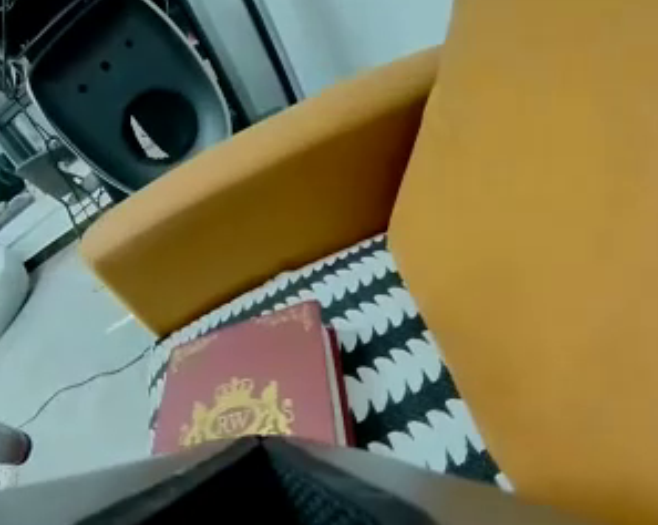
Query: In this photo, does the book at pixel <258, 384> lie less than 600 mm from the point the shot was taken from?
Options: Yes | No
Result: Yes
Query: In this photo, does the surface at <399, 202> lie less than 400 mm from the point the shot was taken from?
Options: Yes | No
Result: Yes
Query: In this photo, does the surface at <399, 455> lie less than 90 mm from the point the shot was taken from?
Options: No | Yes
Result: No
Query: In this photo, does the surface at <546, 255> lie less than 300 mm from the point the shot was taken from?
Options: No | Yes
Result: Yes
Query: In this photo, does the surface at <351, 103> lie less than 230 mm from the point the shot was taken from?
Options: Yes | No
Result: No
